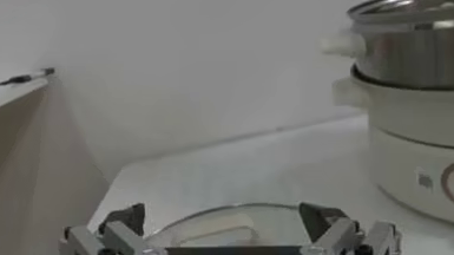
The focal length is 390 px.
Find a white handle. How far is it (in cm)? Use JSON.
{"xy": [344, 44], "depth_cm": 43.0}
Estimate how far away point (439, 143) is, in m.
0.36
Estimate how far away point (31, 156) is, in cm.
81.2
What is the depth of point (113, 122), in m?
0.78
